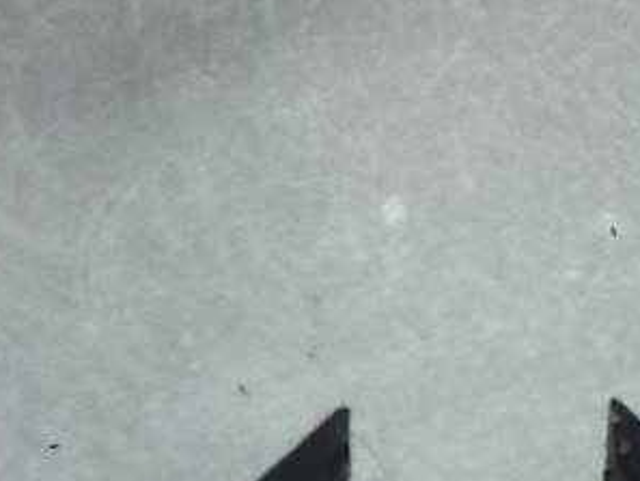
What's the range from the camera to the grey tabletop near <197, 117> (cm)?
The camera is 37.0cm from the grey tabletop near <197, 117>.
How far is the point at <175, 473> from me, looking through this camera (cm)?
The depth is 38.1cm.
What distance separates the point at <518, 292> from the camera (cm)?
About 35.1cm from the camera.
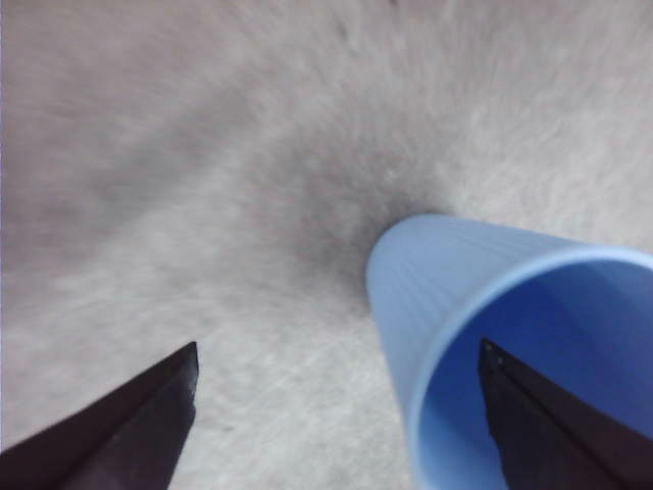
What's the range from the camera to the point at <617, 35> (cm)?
The camera is 21.0cm from the point at <617, 35>.
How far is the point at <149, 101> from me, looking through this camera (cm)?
The depth is 18.4cm.
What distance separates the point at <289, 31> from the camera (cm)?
About 18.7cm from the camera.
